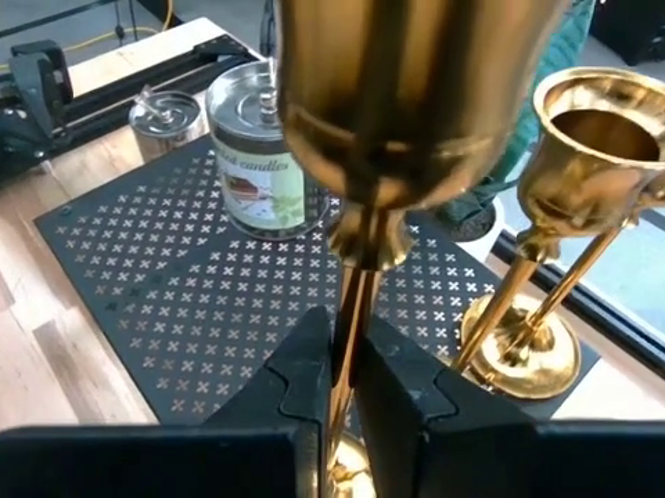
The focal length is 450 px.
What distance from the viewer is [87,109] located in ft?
1.90

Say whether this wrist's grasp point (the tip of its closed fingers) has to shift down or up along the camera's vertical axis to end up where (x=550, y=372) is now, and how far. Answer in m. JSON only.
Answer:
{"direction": "down", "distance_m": 0.049}

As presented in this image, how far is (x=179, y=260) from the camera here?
0.29m

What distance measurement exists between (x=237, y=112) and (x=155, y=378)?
15.7 cm

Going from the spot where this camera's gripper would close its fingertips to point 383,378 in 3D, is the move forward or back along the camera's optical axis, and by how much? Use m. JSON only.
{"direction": "back", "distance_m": 0.033}

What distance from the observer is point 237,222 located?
30.9 cm

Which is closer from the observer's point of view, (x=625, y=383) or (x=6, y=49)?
(x=625, y=383)

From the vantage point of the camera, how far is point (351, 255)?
82 mm

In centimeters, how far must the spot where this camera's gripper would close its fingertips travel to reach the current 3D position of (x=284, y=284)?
18.3

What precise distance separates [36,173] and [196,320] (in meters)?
0.40

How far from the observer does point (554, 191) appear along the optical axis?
10.6 centimetres

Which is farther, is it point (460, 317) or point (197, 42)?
point (197, 42)

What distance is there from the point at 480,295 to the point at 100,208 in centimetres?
27.2

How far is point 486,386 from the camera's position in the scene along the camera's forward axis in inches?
10.09

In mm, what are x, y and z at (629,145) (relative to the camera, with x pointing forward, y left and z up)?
(105, -67, 23)

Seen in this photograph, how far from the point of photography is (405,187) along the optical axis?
2.76 inches

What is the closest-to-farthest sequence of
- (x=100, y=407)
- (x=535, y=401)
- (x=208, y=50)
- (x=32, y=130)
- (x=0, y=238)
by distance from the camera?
(x=535, y=401)
(x=100, y=407)
(x=0, y=238)
(x=32, y=130)
(x=208, y=50)

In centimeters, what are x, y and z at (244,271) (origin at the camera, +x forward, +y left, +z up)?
(29.5, 5.9, -1.5)

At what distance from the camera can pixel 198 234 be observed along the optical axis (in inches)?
12.21

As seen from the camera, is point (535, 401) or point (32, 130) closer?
point (535, 401)

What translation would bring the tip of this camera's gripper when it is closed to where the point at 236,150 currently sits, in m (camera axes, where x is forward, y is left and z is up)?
(0.140, 0.058, 0.074)

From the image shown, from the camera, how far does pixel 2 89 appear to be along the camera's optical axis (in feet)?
1.09

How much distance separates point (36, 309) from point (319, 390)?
0.45 metres

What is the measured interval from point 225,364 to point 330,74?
221 millimetres

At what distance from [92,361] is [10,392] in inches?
2.73

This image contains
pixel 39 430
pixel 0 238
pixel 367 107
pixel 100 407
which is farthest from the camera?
pixel 0 238

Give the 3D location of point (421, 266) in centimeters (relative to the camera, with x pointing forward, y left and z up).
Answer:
(30.4, -5.9, -1.2)
